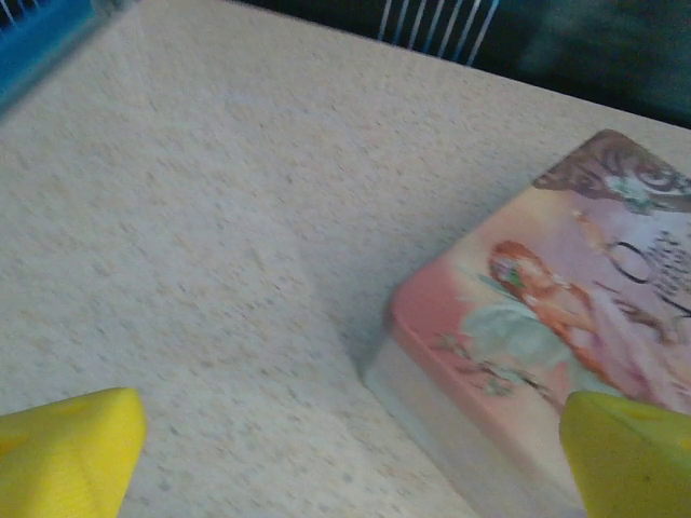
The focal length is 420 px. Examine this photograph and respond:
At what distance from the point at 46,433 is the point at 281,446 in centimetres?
17.3

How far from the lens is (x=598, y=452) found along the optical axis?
8.0 cm

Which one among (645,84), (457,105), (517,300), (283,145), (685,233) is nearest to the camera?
(517,300)

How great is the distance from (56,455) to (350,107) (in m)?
0.382

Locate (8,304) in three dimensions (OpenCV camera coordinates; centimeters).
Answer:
(-19.8, 2.7, 24.4)

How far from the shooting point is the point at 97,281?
261 millimetres

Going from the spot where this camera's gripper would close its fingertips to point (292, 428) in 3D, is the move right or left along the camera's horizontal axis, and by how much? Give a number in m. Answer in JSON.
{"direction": "left", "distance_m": 0.031}

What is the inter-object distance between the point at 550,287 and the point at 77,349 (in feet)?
0.848

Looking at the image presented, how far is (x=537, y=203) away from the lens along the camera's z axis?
0.792ft

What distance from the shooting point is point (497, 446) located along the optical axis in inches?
6.87

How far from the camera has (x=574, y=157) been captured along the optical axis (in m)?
0.274

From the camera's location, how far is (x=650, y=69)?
471 mm

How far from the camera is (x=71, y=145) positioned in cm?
32.0

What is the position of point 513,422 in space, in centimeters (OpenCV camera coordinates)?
(6.7, 6.6, 16.7)

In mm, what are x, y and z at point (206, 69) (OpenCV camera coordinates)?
(-133, -181, 400)

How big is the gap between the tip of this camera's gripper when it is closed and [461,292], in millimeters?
118

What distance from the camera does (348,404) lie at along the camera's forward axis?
0.245 meters

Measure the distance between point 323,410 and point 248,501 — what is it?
5.9 centimetres

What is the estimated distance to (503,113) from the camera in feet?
1.447

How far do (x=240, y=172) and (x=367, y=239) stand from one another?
115 millimetres

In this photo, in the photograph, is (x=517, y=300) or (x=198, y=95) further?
(x=198, y=95)

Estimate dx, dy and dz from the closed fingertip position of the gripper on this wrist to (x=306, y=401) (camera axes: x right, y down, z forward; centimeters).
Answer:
(-2.4, 4.8, 14.8)

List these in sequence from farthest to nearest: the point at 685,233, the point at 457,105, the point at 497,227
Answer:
the point at 457,105, the point at 685,233, the point at 497,227

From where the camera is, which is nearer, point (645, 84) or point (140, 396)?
point (140, 396)

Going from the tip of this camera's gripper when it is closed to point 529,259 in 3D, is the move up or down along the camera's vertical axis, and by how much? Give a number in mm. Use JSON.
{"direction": "up", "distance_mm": 34}

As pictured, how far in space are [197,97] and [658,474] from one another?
40.0 centimetres

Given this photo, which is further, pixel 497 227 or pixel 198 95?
pixel 198 95
